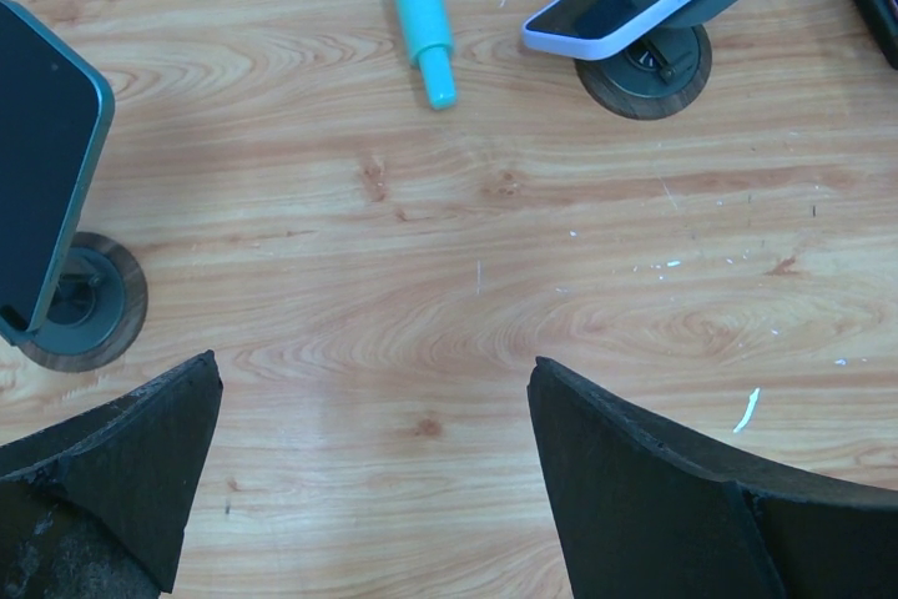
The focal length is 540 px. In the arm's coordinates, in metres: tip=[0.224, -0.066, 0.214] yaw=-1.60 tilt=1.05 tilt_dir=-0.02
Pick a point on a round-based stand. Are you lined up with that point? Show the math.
Round-based stand: pixel (95, 317)
Spot straight below the gripper: (381, 381)
Offset right in the image ≈ -0.185 m
Offset up in the image ≈ 0.039 m
Image right, in the arm's axes = (cos(yaw), sin(yaw)) = (cos(-1.60), sin(-1.60)) = (-0.029, -1.000)
Image up, in the arm's axes = (-sin(yaw), cos(yaw)) = (1.000, -0.029)
Move = offset right · image right + offset up · image up = -0.185 · (-0.029, -1.000) + 0.039 · (1.000, -0.029) = (0.044, 0.184) m
New position = tip + move = (0.224, -0.066) + (0.044, 0.184) = (0.268, 0.118) m
Distance to move = √(0.044² + 0.184²) = 0.189 m
Lined up (within 0.02 m)? 0.189 ≥ 0.02, so no
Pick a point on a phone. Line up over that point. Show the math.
Phone: pixel (584, 30)
Spot straight below the gripper: (381, 381)
Offset right in the image ≈ 0.117 m
Offset up in the image ≈ 0.201 m
Image right, in the arm's axes = (cos(yaw), sin(yaw)) = (cos(-1.60), sin(-1.60)) = (-0.029, -1.000)
Image up, in the arm's axes = (-sin(yaw), cos(yaw)) = (1.000, -0.029)
Move = offset right · image right + offset up · image up = 0.117 · (-0.029, -1.000) + 0.201 · (1.000, -0.029) = (0.198, -0.123) m
New position = tip + move = (0.224, -0.066) + (0.198, -0.123) = (0.422, -0.189) m
Distance to move = √(0.198² + (-0.123)²) = 0.233 m
Already lined up (within 0.02 m)? 0.233 ≥ 0.02, so no
